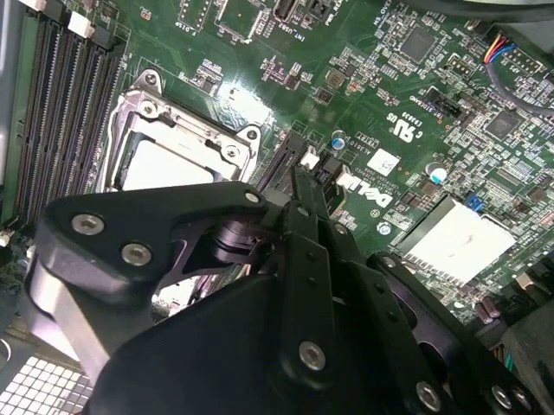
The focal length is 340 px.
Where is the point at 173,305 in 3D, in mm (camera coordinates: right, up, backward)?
(-75, -74, -252)

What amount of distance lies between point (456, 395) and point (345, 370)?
1.51 inches

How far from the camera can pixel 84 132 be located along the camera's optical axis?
0.184 metres

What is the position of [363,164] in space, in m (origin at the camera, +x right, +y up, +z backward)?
(0.046, 0.021, -0.181)

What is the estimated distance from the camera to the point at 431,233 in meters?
0.188

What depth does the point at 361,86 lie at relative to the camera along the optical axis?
161mm

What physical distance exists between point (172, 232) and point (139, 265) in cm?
1.9

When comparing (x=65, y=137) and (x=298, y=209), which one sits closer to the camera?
(x=298, y=209)

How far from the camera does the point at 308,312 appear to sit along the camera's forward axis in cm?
7.5

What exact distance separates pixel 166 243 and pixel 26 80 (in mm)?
153

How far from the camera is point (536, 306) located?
0.640 feet

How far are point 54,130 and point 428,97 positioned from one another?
0.193m

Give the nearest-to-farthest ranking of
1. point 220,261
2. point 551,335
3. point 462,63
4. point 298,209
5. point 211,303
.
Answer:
point 211,303, point 220,261, point 298,209, point 462,63, point 551,335

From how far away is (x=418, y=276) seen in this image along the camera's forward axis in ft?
0.714

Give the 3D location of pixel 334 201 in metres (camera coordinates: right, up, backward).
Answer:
(0.028, 0.001, -0.165)

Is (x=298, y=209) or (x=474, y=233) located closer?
(x=298, y=209)

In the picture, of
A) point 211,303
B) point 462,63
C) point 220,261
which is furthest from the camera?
point 462,63

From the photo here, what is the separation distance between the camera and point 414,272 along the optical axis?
8.35 inches

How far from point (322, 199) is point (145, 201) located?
81mm

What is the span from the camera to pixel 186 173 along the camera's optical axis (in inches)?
7.27

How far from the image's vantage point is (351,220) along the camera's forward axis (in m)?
0.200

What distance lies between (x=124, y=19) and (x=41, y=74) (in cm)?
5.3

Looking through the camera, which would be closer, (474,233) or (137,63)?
(137,63)
